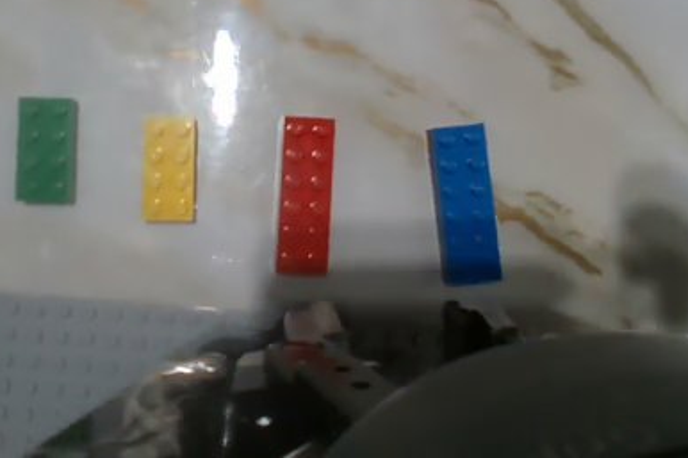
Looking at a see-through print of this image from behind, is the red block at pixel (309, 130) to the right or left of the blue block at pixel (457, 145)?
Right.
Suppose you stand behind the camera facing the same way. Which shoulder, left or right, is the blue block at pixel (457, 145) farther from?
Left.
